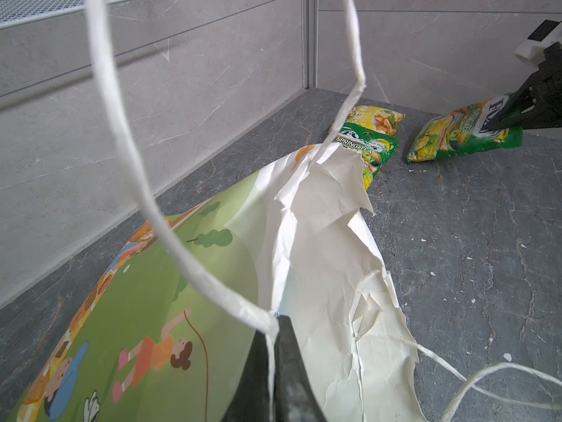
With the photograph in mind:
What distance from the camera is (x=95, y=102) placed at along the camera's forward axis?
14.24 inches

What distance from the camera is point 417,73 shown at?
0.602 meters

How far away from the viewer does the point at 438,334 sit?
0.916 ft

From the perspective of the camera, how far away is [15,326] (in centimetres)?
32.6

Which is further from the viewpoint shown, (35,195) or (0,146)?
(35,195)

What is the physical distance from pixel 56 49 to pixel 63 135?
4.35 inches

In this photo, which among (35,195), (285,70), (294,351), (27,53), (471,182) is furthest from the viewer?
(285,70)

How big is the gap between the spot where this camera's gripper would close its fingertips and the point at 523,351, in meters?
0.323

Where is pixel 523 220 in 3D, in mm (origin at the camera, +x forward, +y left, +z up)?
(364, -363, -13)

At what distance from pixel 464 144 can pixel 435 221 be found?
0.133 metres

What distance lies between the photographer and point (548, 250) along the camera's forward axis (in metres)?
0.331

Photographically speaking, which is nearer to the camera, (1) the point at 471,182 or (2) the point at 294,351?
(2) the point at 294,351

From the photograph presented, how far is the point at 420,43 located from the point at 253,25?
0.405 metres

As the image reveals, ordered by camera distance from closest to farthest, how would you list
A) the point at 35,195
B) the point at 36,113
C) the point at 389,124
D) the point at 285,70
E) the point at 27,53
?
the point at 27,53
the point at 36,113
the point at 35,195
the point at 389,124
the point at 285,70

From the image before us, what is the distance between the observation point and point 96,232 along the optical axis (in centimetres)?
42.6

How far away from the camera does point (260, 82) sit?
617 millimetres

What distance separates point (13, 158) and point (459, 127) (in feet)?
2.267

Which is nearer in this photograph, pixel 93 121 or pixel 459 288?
pixel 459 288

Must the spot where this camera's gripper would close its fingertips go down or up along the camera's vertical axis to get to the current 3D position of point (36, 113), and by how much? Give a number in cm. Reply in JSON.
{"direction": "up", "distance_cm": 17.3}

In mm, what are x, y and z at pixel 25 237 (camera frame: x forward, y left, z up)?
(360, 399, -39)

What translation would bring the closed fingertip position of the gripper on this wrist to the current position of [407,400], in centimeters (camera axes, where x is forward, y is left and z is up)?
(14.3, -12.6, -12.4)

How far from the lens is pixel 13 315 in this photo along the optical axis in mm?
338

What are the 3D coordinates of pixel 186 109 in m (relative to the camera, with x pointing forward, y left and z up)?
(0.484, 0.199, 0.200)

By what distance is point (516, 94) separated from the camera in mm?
338

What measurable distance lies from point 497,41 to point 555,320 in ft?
1.677

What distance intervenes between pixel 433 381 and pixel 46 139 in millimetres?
571

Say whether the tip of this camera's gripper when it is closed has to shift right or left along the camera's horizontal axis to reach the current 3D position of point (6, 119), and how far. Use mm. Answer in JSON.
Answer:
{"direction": "left", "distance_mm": 359}
